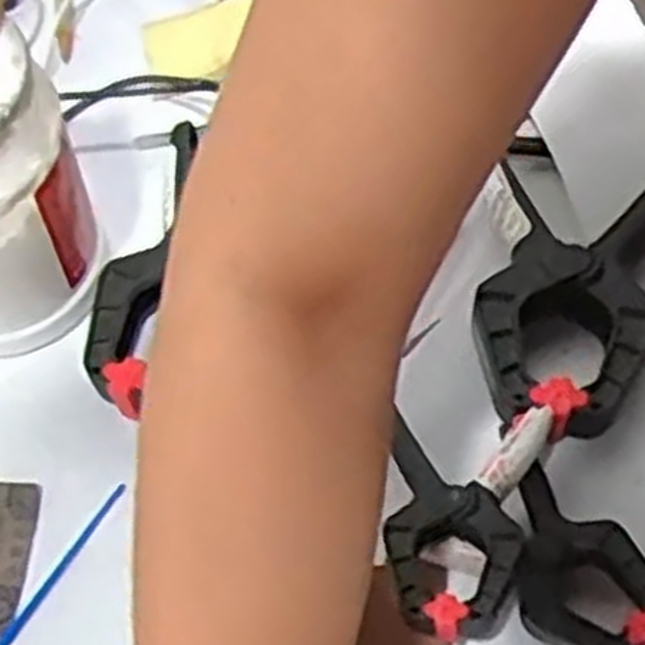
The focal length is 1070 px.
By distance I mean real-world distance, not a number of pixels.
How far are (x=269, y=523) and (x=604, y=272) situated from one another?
0.283 meters

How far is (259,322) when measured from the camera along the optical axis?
29.9 cm

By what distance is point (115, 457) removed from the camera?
52.4cm

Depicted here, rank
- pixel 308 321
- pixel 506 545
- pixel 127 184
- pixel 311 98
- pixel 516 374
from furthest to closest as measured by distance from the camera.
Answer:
pixel 127 184 → pixel 516 374 → pixel 506 545 → pixel 308 321 → pixel 311 98

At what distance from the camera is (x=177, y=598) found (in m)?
0.312

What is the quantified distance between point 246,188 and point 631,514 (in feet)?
0.942

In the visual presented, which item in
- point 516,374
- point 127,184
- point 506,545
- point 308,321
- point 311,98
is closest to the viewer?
point 311,98

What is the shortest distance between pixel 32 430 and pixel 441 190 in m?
0.316

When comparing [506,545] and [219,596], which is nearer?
[219,596]

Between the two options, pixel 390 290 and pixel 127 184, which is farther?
pixel 127 184

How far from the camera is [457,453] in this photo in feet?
1.773

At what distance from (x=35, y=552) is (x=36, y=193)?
0.170m

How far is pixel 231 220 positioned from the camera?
0.300 m

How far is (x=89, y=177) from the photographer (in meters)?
0.663

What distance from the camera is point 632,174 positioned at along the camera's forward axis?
0.566 metres

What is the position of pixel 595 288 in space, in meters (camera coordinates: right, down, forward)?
(0.134, -0.017, 0.536)

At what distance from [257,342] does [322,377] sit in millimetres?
24

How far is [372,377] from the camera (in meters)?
0.322

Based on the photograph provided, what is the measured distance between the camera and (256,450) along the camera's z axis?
31.0cm

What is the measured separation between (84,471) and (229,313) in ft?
0.812

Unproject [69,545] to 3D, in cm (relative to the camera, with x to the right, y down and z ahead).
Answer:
(-12.0, 10.5, 49.6)

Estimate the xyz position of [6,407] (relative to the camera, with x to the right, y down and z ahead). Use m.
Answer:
(-0.163, 0.044, 0.540)

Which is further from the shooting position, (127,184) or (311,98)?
(127,184)
